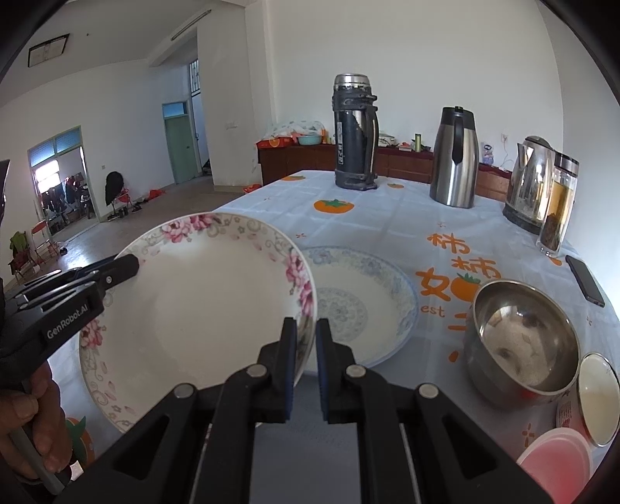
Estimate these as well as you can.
From the camera's viewpoint, the farther of the spot at pixel column 293, row 114 and the spot at pixel column 220, row 187 is the spot at pixel column 220, row 187.
The spot at pixel column 294, row 75 is at a depth of 2.3 metres.
Relative to the camera, the spot at pixel column 341, row 273 sits at a depth of 0.3 metres.
In camera coordinates, the spot at pixel column 324, row 210 has a depth of 0.5 metres.
The spot at pixel column 104, row 247 and the spot at pixel column 328, row 77 differ in depth, and the closer of them is the spot at pixel column 328, row 77.
